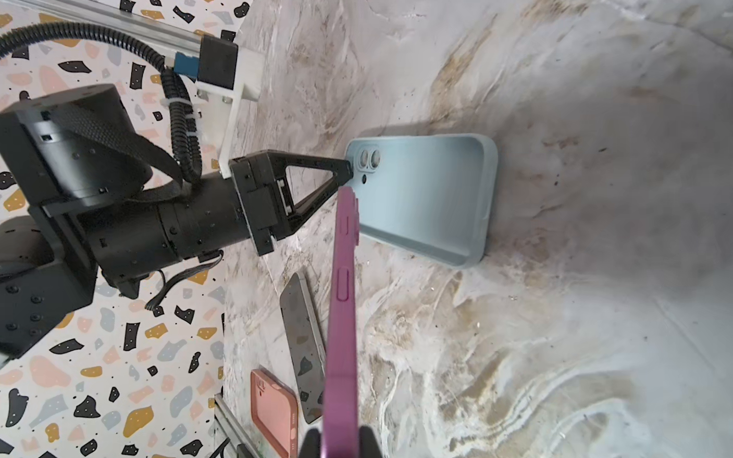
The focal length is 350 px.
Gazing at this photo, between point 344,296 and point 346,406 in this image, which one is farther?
point 344,296

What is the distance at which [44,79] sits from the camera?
0.62m

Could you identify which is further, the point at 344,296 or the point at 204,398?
the point at 204,398

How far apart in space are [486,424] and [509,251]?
0.307 feet

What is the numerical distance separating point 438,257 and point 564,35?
0.13 m

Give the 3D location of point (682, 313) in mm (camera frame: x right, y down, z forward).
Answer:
(118, 30, 139)

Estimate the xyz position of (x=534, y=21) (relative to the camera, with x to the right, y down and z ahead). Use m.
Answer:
(0.087, -0.101, 0.196)

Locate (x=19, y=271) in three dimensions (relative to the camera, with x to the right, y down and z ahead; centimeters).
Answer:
(-21.1, 2.4, 19.6)

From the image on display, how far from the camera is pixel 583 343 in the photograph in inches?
6.50

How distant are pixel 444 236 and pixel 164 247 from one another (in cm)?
19.6

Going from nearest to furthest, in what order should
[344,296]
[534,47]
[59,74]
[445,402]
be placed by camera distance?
1. [344,296]
2. [534,47]
3. [445,402]
4. [59,74]

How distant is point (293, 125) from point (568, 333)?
1.251ft

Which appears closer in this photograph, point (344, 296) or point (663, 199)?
point (344, 296)

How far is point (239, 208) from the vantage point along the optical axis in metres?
0.26

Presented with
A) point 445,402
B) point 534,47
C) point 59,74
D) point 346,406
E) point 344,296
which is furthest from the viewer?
point 59,74

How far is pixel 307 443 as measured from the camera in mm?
82

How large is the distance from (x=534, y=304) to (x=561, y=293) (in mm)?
15

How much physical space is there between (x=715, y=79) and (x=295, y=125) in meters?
0.38

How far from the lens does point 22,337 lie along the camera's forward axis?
0.21m

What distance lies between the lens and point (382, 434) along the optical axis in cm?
27.4

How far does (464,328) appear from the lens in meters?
0.22

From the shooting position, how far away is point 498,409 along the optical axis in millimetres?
196

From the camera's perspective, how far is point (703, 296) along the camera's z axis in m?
0.14
